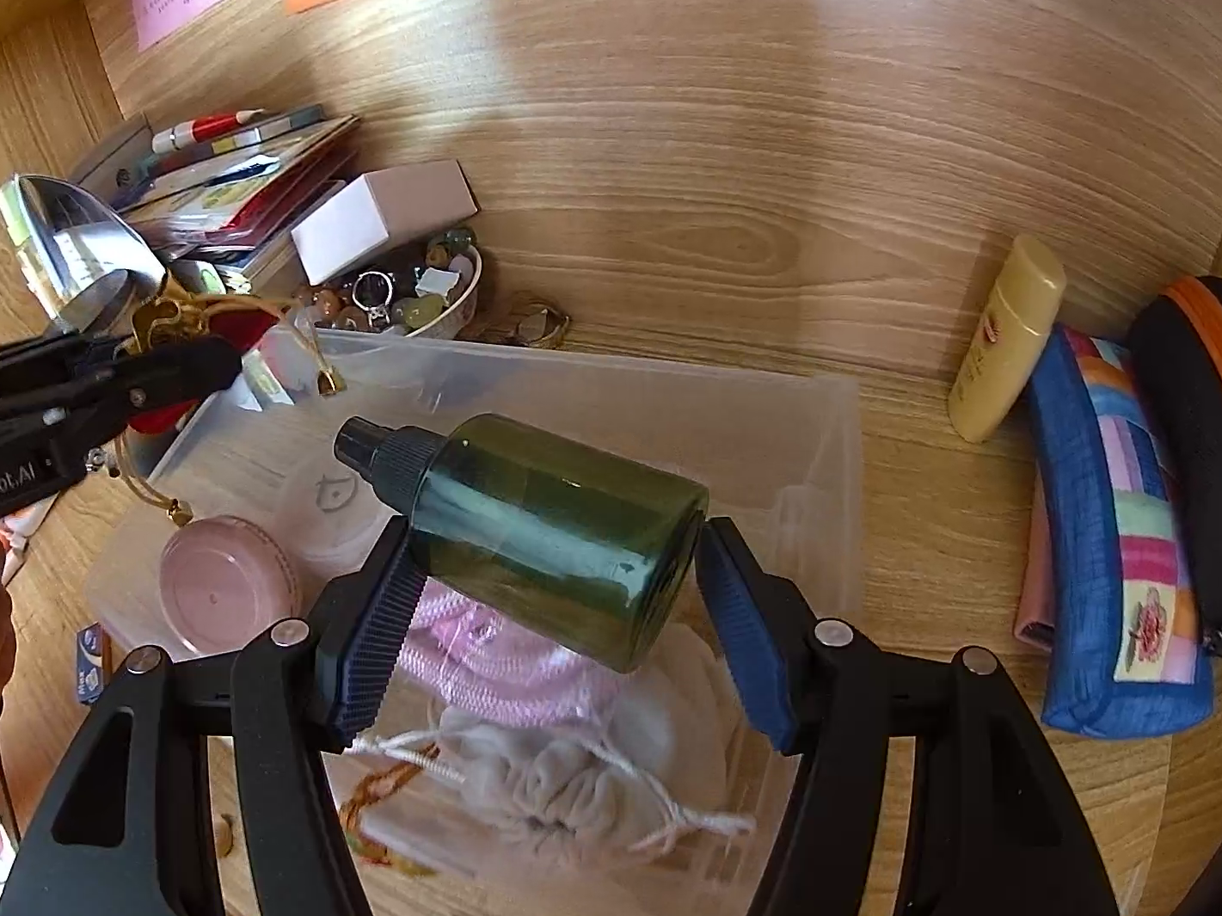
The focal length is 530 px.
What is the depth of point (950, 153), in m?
0.17
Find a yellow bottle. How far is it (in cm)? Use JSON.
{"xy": [1005, 339], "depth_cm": 16.9}
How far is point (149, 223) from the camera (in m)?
0.23
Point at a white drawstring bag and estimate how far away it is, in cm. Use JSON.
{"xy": [558, 782], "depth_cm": 10.7}
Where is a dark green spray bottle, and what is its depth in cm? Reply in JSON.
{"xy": [541, 524], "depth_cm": 9.8}
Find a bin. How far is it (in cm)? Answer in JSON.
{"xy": [816, 446], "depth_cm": 17.4}
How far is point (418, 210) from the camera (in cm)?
24.3
